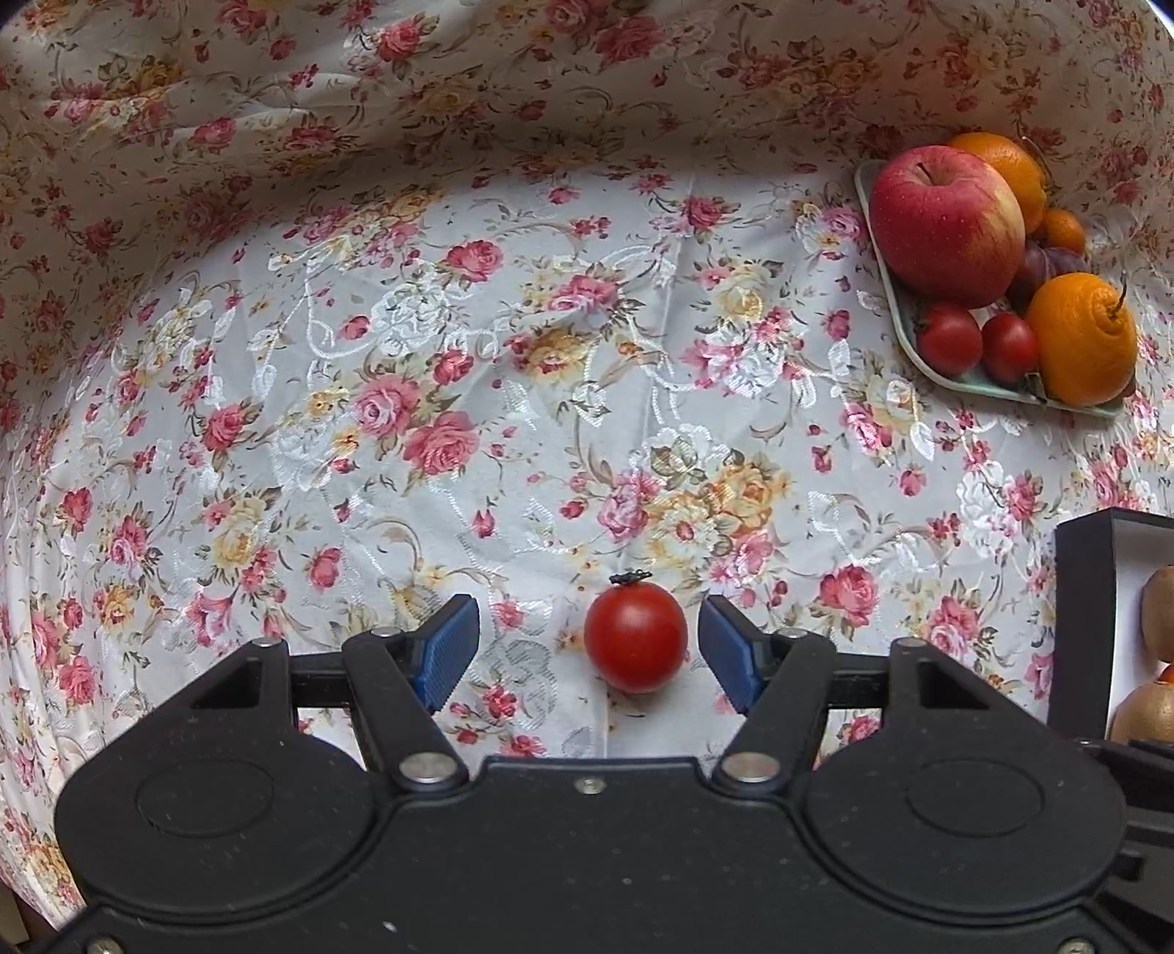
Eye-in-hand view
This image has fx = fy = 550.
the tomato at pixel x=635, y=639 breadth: 3 centimeters
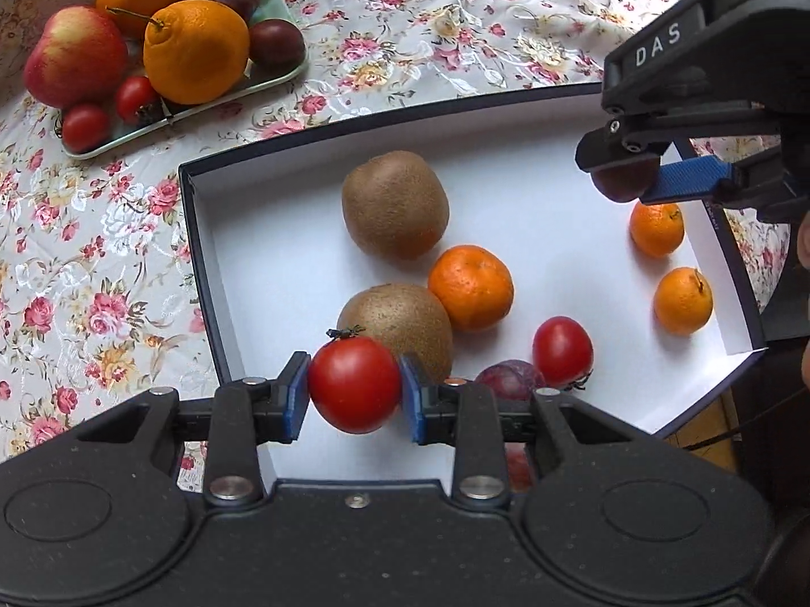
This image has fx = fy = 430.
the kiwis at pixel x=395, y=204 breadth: 5 centimeters
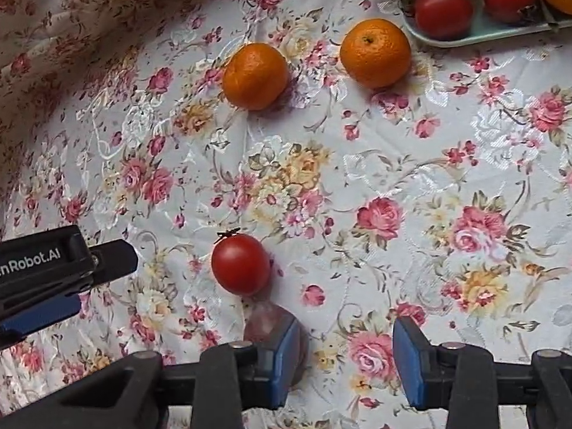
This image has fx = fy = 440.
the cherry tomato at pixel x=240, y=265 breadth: 4 centimeters
